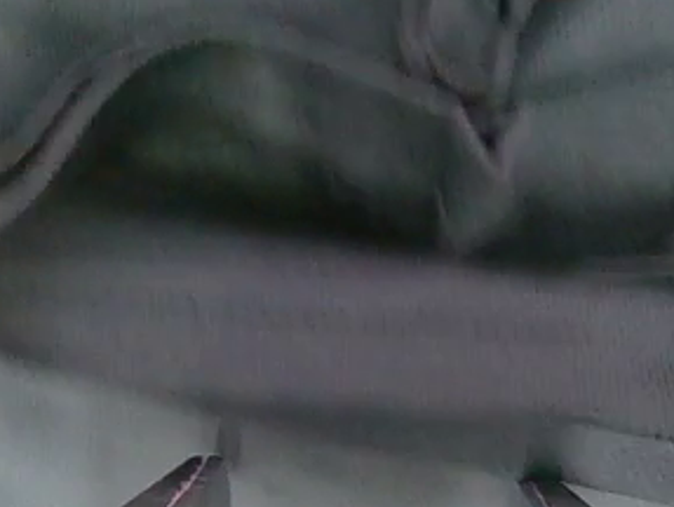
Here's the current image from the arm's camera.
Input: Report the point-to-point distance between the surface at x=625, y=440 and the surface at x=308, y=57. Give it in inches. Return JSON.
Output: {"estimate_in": 3}
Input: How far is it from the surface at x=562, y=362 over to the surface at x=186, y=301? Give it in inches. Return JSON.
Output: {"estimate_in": 2}
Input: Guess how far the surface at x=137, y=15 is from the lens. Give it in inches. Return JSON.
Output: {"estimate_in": 5}
